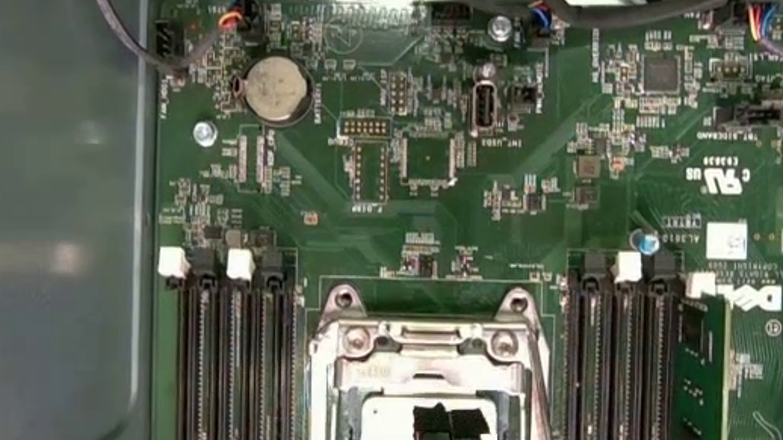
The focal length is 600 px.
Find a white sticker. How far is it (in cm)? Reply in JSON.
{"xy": [726, 238], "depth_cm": 19.0}
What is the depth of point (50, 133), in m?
0.144
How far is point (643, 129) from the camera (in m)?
0.191
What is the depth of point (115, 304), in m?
0.177
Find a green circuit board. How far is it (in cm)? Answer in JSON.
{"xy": [454, 168], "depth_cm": 19.2}
